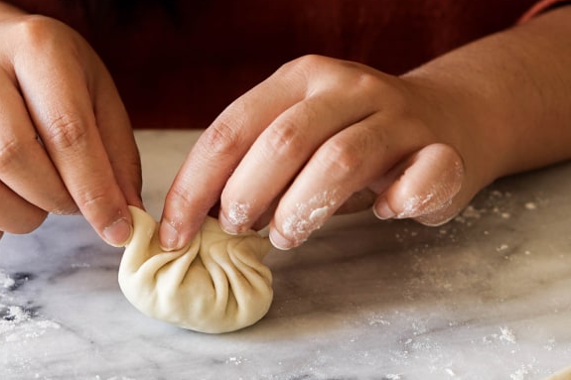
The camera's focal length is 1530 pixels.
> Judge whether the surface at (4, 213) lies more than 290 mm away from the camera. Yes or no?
yes
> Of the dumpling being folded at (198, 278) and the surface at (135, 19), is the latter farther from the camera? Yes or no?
yes
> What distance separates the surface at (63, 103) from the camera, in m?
0.606 m.
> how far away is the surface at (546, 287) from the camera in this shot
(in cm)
64.7 cm or so.
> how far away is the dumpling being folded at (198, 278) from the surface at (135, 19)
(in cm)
They're about 24.9 cm apart.
